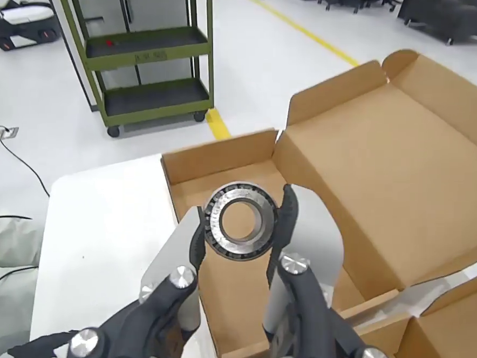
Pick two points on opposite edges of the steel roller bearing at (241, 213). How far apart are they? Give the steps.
Physical size ≈ 3.8 cm
Opposite edges: (241, 182), (241, 260)
Apparent size = 260 − 182 = 78 px
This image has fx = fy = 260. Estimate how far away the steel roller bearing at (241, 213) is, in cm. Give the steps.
Distance = focal length × physical size / apparent size = 260 × 3.8 / 78 = 12.7 cm
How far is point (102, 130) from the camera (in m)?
1.532
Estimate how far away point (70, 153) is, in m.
1.418
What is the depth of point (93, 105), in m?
1.650
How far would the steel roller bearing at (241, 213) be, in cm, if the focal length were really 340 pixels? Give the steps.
Distance = focal length × physical size / apparent size = 340 × 3.8 / 78 = 16.6 cm
